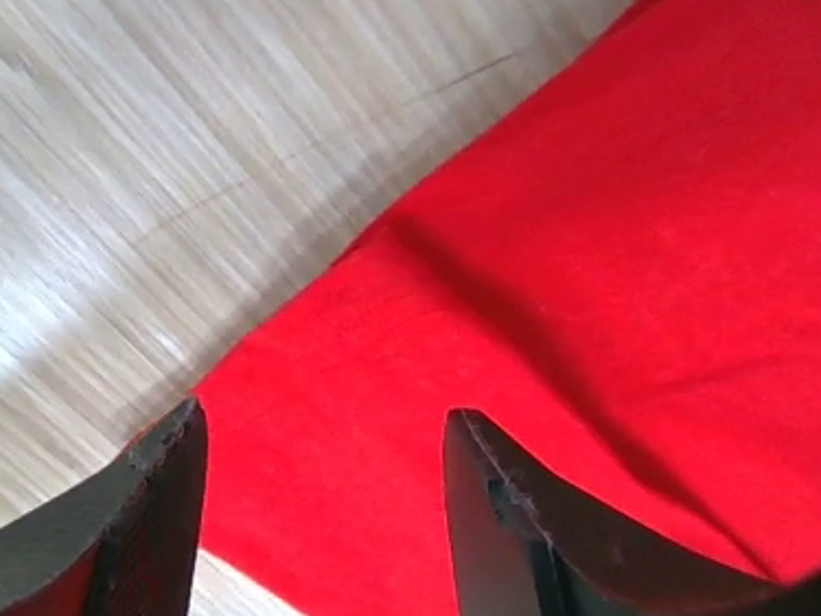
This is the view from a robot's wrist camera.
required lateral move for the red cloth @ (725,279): Right.
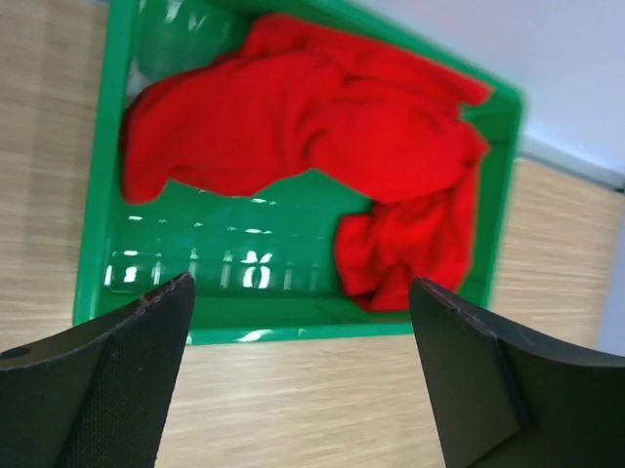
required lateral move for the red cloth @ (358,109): Right.
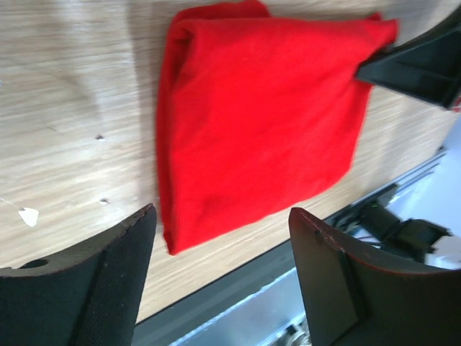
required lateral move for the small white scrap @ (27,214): Left.
